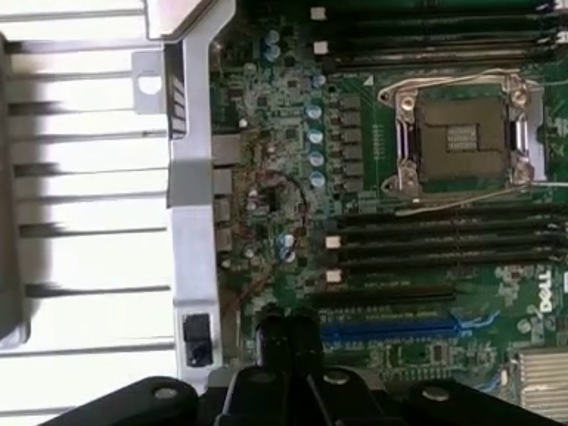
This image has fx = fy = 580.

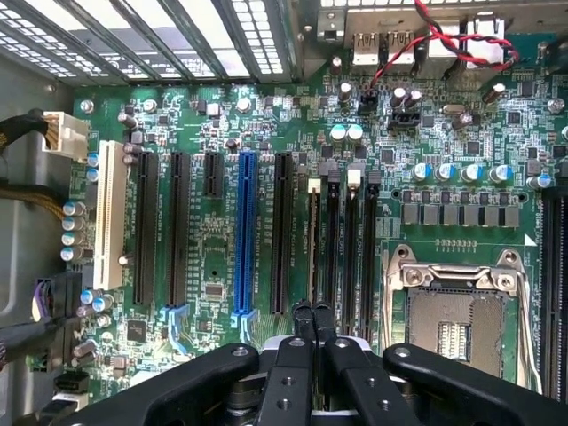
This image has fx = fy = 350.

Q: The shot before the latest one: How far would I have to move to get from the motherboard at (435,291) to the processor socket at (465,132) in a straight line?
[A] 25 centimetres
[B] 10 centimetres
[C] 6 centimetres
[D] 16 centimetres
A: [B]
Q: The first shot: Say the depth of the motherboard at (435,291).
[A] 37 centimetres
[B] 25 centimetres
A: [A]
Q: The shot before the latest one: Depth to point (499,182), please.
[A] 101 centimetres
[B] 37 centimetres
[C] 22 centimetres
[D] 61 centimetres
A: [B]
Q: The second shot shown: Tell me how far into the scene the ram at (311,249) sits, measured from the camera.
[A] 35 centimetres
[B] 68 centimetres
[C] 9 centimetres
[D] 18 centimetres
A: [D]
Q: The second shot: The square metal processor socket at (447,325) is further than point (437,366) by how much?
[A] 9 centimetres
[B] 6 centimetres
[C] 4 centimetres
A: [A]
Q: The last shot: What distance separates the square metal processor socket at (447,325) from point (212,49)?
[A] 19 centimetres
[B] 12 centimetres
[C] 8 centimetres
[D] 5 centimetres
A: [A]
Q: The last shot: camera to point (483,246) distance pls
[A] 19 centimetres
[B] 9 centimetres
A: [A]
